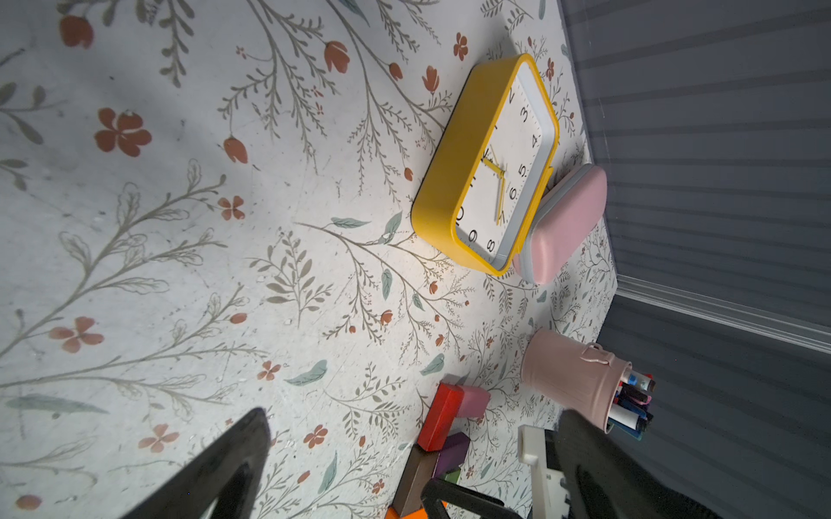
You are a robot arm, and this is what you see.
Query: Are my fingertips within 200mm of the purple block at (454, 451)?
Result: No.
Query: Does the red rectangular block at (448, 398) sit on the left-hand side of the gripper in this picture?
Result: No.
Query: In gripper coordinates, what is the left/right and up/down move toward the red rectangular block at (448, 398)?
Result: 33mm right, 159mm down.
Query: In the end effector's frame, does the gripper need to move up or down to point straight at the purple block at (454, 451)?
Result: Down.
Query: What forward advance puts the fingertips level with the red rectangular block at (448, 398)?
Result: 137mm.
